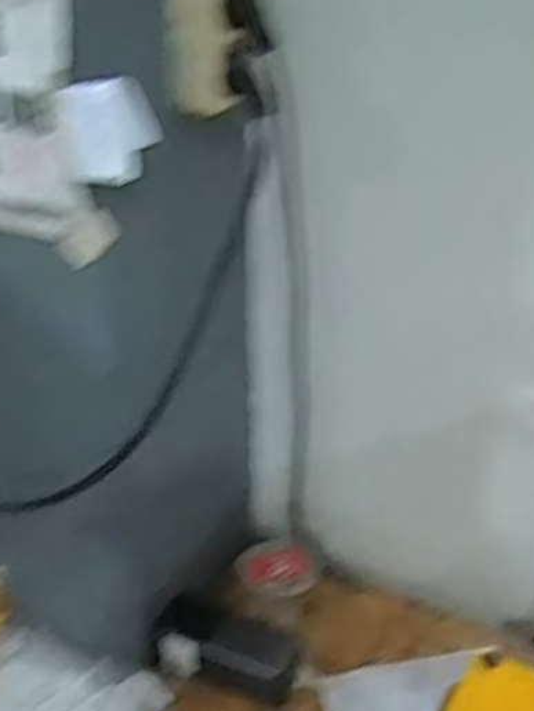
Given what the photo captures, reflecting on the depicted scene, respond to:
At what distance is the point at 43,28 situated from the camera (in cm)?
55.2

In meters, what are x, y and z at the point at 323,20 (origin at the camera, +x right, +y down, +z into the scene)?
(0.045, -0.267, 0.761)

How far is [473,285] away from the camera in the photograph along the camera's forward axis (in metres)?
0.820

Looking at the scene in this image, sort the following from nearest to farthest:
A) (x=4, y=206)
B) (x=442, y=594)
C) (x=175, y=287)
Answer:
1. (x=4, y=206)
2. (x=175, y=287)
3. (x=442, y=594)

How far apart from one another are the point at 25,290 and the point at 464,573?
0.497 meters

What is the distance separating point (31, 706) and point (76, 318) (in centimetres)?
35.6

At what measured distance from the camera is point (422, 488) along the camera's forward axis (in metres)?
0.902

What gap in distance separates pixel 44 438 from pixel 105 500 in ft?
0.282

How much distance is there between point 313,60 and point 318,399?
1.009ft

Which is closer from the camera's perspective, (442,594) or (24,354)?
(24,354)

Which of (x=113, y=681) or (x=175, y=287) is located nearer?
(x=175, y=287)

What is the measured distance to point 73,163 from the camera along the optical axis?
1.914 ft

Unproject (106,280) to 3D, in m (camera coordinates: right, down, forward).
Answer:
(-0.118, -0.055, 0.696)

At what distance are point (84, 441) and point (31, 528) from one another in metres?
0.135

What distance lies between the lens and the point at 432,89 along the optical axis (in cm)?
77.0

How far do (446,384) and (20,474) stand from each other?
1.288 ft

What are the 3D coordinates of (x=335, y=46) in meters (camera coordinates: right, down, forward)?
(0.056, -0.248, 0.766)

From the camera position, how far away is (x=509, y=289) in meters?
0.809

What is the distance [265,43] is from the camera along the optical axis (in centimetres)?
64.8

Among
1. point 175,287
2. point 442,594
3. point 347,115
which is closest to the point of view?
point 175,287

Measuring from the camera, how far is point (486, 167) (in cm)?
77.8

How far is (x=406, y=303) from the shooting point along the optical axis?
2.775ft

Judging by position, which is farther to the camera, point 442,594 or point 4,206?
point 442,594
